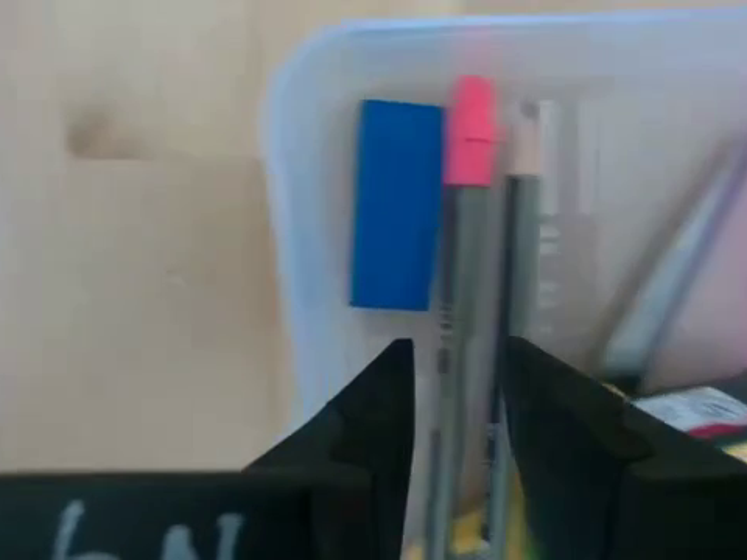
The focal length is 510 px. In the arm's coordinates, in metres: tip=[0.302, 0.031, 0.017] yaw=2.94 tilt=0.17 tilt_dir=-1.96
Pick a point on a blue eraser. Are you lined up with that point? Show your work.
Blue eraser: pixel (396, 203)
Going straight down, the gripper lands at: (456, 347)
Error right in the picture ≈ -0.015 m
Error up in the picture ≈ 0.035 m
Picture right, in the arm's axes = (cos(yaw), sin(yaw)) = (cos(2.94), sin(2.94)) = (-0.980, 0.200)
Picture up, in the arm's axes = (-sin(yaw), cos(yaw)) = (-0.200, -0.980)
Move = error right * picture right + error up * picture up = -0.015 * (-0.980, 0.200) + 0.035 * (-0.200, -0.980) = (0.008, -0.037) m
Goal = tip + move = (0.302, 0.031) + (0.008, -0.037) = (0.310, -0.006) m
Distance to move = sqrt(0.008^2 + (-0.037)^2) = 0.038 m
Lined up (within 0.02 m)? 0.038 >= 0.02, so no
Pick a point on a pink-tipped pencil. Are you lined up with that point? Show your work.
Pink-tipped pencil: pixel (466, 234)
Going straight down, the gripper lands at: (456, 347)
Error right in the picture ≈ 0.002 m
Error up in the picture ≈ 0.027 m
Picture right, in the arm's axes = (cos(yaw), sin(yaw)) = (cos(2.94), sin(2.94)) = (-0.980, 0.200)
Picture up, in the arm's axes = (-sin(yaw), cos(yaw)) = (-0.200, -0.980)
Move = error right * picture right + error up * picture up = 0.002 * (-0.980, 0.200) + 0.027 * (-0.200, -0.980) = (-0.007, -0.026) m
Goal = tip + move = (0.302, 0.031) + (-0.007, -0.026) = (0.295, 0.005) m
Distance to move = sqrt((-0.007)^2 + (-0.026)^2) = 0.027 m
Lined up (within 0.02 m)? 0.027 >= 0.02, so no
